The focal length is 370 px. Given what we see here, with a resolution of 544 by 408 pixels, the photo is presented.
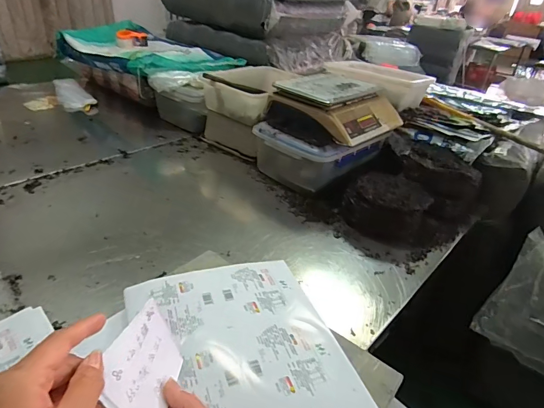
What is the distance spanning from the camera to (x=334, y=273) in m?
0.879

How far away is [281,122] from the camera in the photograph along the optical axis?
1.229 metres

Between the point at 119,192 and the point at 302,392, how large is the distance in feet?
2.534

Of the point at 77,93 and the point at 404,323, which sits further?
the point at 77,93

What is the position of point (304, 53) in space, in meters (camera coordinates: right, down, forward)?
(0.177, -0.830, 2.039)

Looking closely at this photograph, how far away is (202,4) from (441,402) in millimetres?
2160

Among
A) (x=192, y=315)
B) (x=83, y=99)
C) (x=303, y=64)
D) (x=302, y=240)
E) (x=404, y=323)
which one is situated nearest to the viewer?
(x=192, y=315)

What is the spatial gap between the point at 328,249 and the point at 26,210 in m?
0.800

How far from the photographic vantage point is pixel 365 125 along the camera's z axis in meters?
1.124

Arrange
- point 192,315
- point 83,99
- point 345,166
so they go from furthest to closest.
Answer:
1. point 83,99
2. point 345,166
3. point 192,315

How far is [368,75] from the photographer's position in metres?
1.386

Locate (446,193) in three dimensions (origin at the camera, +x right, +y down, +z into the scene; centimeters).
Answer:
(53.0, -3.1, 112.6)

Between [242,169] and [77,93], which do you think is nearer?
[242,169]

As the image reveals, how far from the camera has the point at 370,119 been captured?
1.161 metres

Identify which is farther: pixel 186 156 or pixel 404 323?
pixel 404 323

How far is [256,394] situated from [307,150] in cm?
71.3

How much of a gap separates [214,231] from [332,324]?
1.295ft

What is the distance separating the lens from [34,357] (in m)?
0.243

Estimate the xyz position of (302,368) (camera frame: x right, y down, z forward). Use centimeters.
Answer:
(4.9, 26.1, 58.7)

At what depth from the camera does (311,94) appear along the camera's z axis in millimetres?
1125

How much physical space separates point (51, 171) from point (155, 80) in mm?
540

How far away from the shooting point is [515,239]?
1316 mm

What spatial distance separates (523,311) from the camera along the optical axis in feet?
3.500
